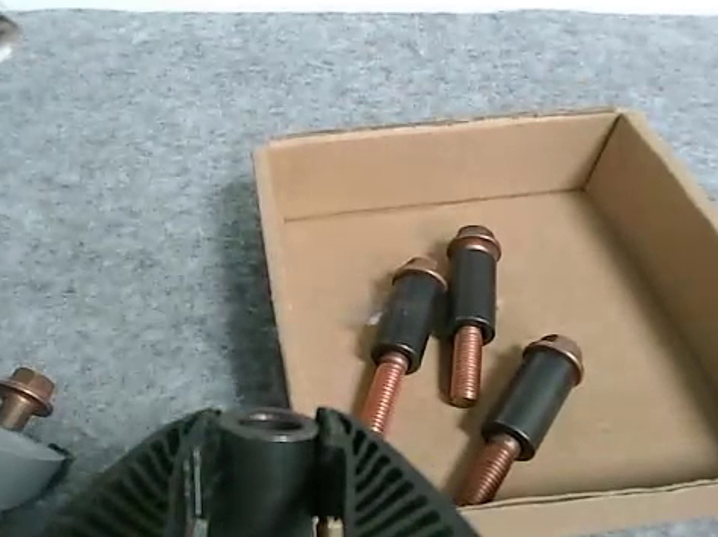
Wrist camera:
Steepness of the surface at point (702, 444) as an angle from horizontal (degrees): 0
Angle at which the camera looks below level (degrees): 46
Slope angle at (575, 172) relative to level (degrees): 87
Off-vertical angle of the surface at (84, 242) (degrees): 90
